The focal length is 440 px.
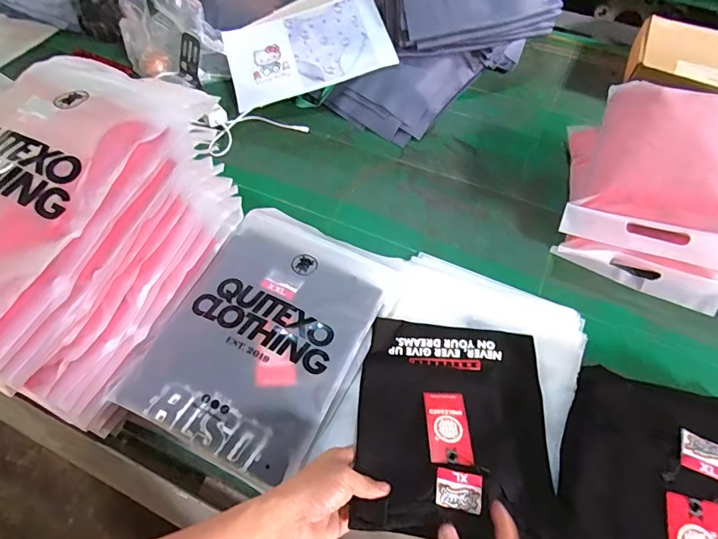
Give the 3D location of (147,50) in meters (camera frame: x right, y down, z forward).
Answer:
(-0.459, -0.474, 0.939)

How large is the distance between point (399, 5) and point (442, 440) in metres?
0.80

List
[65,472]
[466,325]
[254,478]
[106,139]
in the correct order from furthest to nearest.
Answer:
[65,472], [466,325], [254,478], [106,139]

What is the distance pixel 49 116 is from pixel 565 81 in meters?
0.99

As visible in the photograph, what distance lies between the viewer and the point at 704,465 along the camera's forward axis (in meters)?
0.46

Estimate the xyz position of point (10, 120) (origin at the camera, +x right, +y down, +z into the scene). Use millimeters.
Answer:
(-378, -162, 469)

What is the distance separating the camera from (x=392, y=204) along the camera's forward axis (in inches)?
30.38

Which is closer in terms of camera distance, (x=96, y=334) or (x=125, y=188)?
(x=125, y=188)

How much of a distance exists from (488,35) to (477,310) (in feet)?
1.92

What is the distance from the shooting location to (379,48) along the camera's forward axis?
2.983ft

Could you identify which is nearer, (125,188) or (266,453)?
(125,188)

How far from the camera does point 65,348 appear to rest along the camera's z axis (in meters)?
0.47

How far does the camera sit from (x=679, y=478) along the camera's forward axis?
0.46 metres

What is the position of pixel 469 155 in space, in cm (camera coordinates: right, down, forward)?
(21.1, -21.7, 84.4)

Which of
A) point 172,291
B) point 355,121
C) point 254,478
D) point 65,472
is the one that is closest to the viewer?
point 254,478

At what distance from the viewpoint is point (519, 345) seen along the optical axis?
0.61 metres

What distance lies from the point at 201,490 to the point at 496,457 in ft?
1.18

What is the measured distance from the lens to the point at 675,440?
0.47m

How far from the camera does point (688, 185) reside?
0.63 metres

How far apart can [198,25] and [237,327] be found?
68.9cm

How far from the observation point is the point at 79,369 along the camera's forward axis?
485 millimetres

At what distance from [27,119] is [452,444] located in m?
0.59
